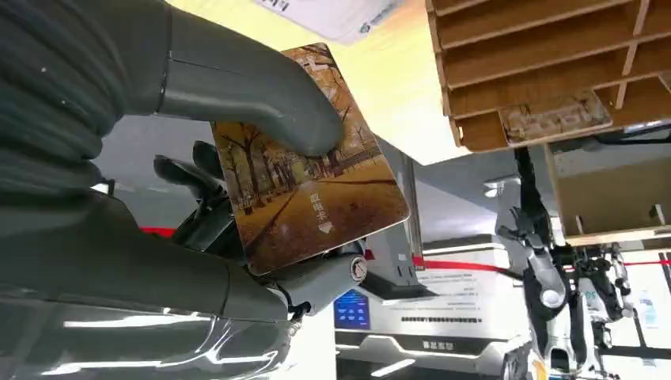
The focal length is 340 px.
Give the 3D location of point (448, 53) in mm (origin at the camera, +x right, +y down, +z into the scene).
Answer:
(77, -95, 234)

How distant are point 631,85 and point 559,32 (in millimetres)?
75

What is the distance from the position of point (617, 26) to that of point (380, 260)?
1.345 metres

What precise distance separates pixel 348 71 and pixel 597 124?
9.75 inches

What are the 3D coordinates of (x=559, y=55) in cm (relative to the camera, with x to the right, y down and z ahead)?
(13.2, -8.1, 20.1)

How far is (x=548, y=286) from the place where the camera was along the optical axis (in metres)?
1.653

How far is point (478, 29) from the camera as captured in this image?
0.660 feet

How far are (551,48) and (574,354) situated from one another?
6.252 ft

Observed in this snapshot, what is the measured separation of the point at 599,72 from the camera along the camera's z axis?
0.213 meters

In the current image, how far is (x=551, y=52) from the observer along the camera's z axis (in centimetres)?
20.3

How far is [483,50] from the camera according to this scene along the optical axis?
0.733 feet

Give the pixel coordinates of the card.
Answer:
(312,162)

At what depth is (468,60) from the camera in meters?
0.226

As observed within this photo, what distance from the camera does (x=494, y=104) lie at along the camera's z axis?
0.237 meters

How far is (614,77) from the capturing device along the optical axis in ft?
0.683
